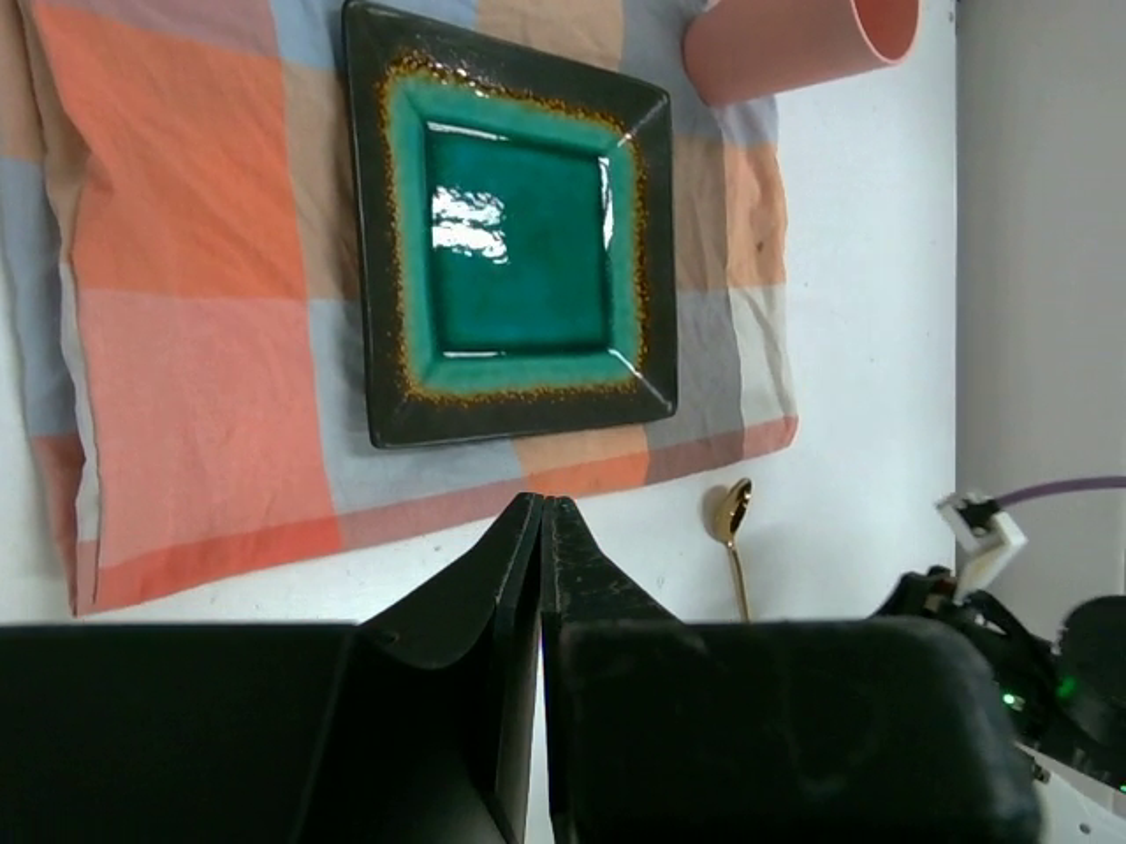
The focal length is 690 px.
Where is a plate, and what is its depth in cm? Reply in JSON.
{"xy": [514, 166], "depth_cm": 37.7}
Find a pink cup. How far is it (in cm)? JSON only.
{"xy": [748, 48], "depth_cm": 42.4}
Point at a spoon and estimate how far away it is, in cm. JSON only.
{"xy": [732, 509], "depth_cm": 51.0}
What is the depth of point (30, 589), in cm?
26.4
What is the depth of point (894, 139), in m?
0.647
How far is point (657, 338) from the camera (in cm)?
43.8
